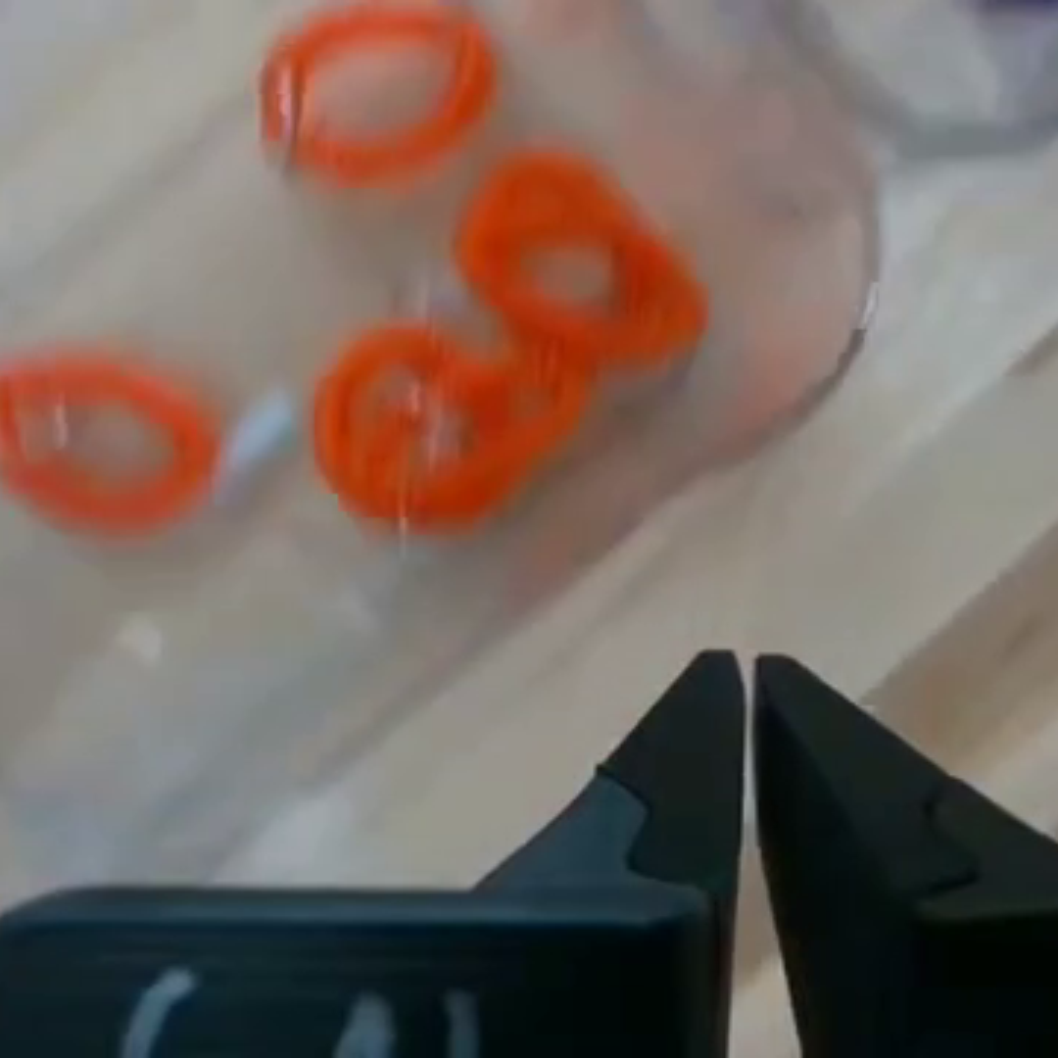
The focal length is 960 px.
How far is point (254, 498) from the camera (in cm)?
25.3
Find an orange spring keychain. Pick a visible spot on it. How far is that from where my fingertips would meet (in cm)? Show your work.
Where the fingertips would meet: at (763, 704), depth ≈ 11.0 cm
Orange spring keychain: at (553, 207), depth ≈ 24.2 cm
Ahead = object depth − fingertip depth = 24.2 − 11.0 = 13.2 cm
Right of the fingertips ≈ -4.1 cm
Down from the fingertips ≈ -10.3 cm
Distance = √(ahead² + right² + down²) = √(13.2² + (-4.1)² + (-10.3)²) = 17.2 cm
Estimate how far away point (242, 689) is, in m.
0.26
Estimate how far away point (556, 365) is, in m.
0.24
